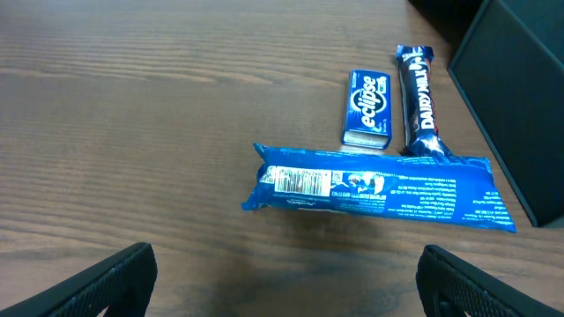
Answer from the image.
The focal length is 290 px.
To centre the long blue biscuit bar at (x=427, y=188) in the shot, which way should the camera pan, left or right? Format: JSON Answer: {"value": "right"}
Dragging the small blue mint box at (x=367, y=128) to the left in the image: toward the centre or away from the centre? Format: JSON Answer: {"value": "toward the centre"}
After a vertical cut through the gripper's center, which piece, left or right, should I keep to hold on to the long blue biscuit bar? Format: JSON Answer: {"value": "right"}
